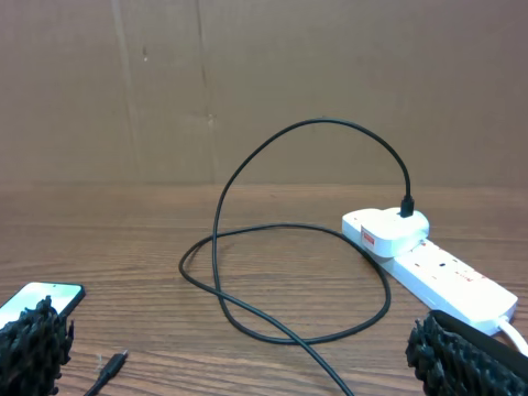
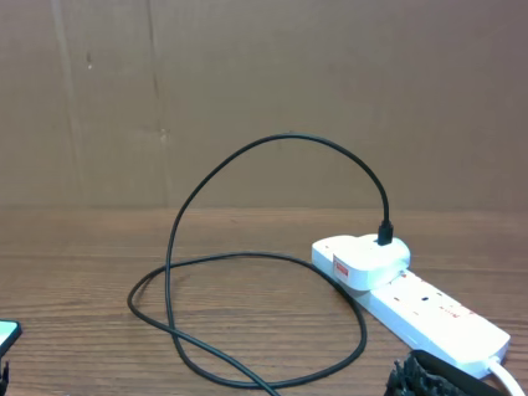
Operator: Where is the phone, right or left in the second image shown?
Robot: Left.
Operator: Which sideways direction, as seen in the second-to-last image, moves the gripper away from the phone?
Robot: Right.
